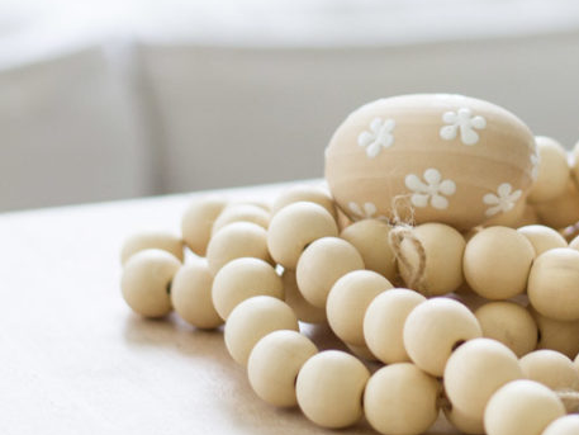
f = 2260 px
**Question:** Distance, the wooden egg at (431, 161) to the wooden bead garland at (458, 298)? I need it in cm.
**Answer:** 4.7 centimeters

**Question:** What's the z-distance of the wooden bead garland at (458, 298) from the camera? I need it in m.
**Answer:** 0.681 meters

